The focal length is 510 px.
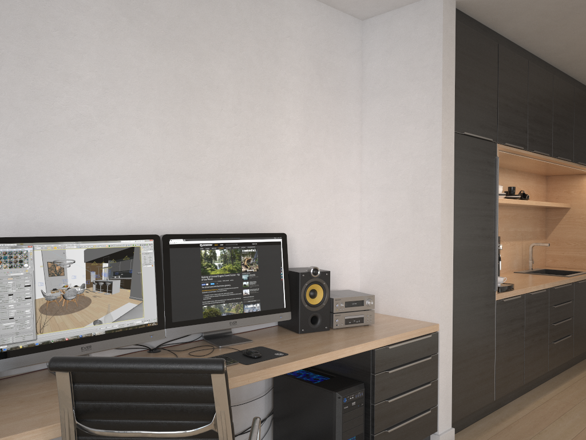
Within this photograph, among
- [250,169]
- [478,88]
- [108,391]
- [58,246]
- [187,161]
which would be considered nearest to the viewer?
[108,391]

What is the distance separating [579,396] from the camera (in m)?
3.96

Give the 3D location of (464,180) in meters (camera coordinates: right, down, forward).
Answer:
(1.08, -0.25, 3.19)

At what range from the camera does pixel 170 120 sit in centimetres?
242

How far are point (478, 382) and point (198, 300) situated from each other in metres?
2.06

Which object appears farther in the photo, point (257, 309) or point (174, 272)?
point (257, 309)

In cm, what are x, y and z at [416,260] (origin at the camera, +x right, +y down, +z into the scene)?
(76, 25, 311)

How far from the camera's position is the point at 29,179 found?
1.99 m

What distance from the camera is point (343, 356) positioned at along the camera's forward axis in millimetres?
2392

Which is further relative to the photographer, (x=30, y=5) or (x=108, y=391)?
(x=30, y=5)

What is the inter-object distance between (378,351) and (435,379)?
2.07 ft

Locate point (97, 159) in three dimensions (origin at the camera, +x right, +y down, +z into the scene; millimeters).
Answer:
(-837, -259, 2174)

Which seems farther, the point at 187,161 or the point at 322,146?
the point at 322,146

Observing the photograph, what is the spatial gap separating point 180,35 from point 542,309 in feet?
11.4

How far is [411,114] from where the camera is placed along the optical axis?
314 cm

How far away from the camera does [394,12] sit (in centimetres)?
324

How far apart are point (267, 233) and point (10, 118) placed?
1271mm

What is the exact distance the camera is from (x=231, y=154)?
267cm

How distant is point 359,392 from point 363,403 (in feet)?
0.22

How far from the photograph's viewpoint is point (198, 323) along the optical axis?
2352 millimetres

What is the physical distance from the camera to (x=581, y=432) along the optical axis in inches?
129

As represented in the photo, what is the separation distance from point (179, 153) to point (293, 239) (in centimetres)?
88

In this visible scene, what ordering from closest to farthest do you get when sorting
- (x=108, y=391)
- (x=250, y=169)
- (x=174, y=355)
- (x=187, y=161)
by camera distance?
(x=108, y=391), (x=174, y=355), (x=187, y=161), (x=250, y=169)
